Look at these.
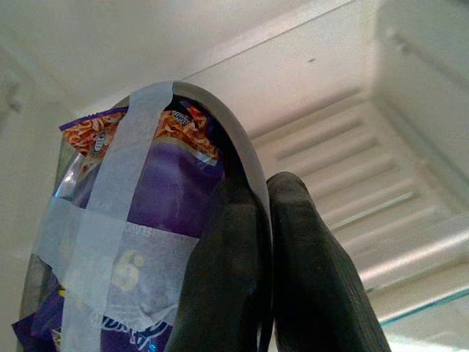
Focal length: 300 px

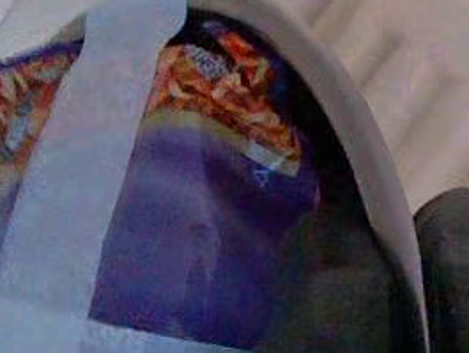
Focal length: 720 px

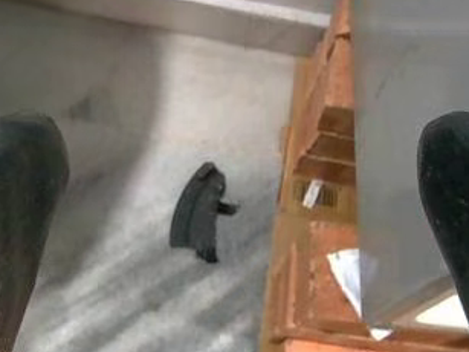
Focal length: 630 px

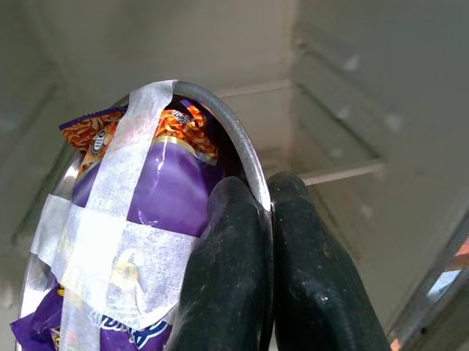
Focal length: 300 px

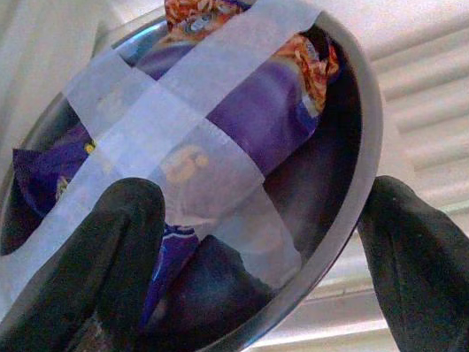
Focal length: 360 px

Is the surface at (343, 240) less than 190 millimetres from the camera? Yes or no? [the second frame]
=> Yes
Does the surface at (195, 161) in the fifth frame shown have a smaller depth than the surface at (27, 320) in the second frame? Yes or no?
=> No
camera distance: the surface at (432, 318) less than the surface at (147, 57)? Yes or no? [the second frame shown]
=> Yes
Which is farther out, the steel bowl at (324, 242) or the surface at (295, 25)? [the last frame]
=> The surface at (295, 25)
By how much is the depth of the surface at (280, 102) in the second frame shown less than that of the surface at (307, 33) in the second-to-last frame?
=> 308 millimetres
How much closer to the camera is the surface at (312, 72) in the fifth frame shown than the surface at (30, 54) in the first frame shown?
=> 104 millimetres
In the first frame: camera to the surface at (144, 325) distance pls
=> 88 millimetres
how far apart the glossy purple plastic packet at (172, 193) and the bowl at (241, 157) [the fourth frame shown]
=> 31 millimetres
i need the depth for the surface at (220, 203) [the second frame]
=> 103 millimetres
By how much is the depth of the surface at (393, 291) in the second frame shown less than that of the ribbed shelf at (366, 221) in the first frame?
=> 233 millimetres
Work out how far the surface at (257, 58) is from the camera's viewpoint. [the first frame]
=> 301 millimetres
